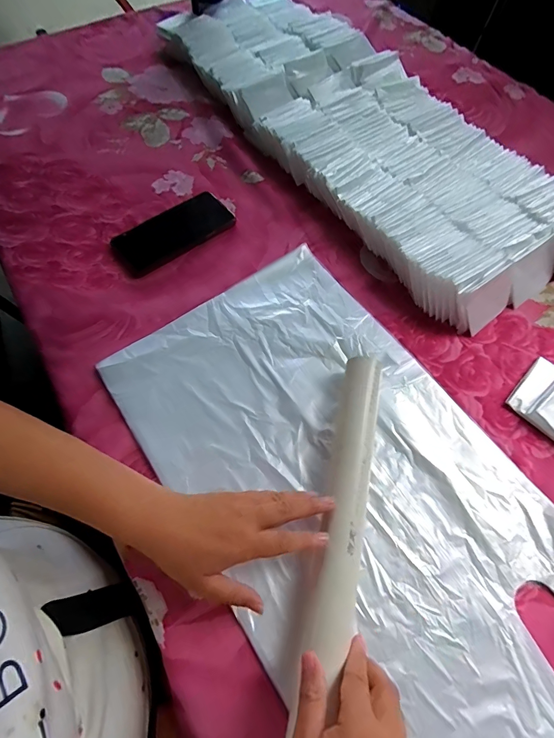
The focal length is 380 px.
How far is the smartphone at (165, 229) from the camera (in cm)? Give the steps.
Edge pixels: (119, 261), (225, 206)
Real size across the view ≈ 17.2 cm
Apparent size = √((225 - 119)² + (261 - 206)²) = 119 px
Distance = focal length · real size / apparent size = 380 · 17.2 / 119 = 54.9 cm
